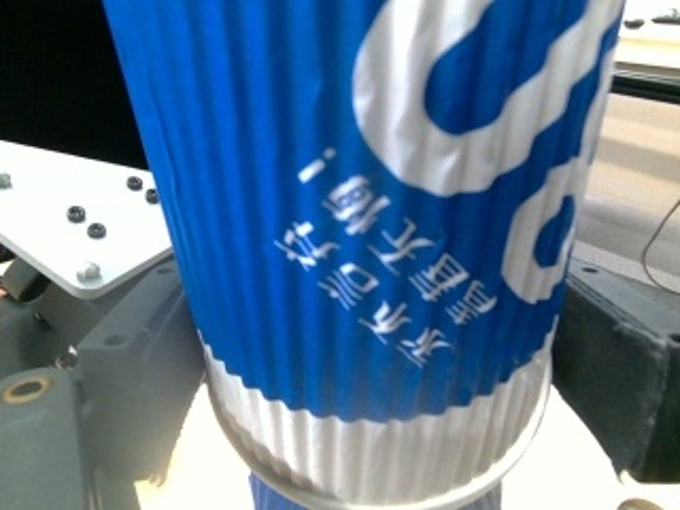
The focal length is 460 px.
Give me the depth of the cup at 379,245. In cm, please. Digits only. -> 5.1
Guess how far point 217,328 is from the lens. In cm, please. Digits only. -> 6.6
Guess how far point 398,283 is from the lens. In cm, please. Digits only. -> 5.4
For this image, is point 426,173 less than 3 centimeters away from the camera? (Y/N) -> N
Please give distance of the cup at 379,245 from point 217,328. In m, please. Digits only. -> 0.029
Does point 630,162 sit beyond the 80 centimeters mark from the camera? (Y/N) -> Y
